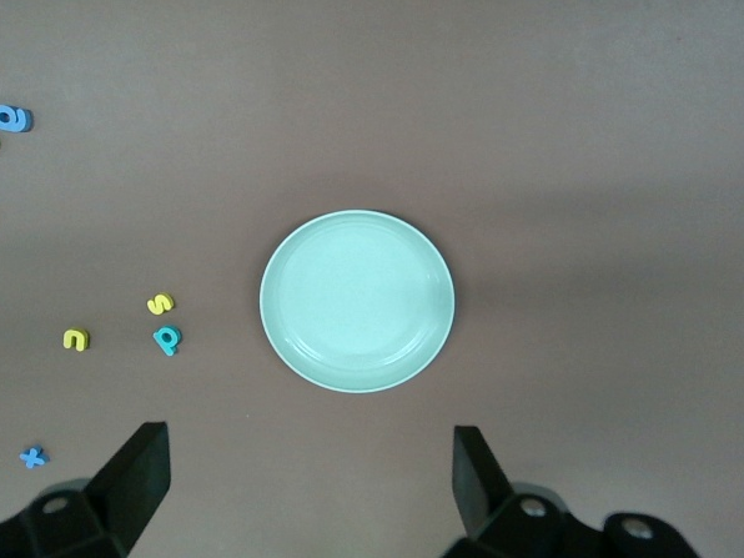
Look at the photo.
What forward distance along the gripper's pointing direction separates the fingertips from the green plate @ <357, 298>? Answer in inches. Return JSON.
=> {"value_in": 14}
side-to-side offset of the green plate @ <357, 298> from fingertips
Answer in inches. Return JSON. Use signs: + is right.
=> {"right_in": 1}
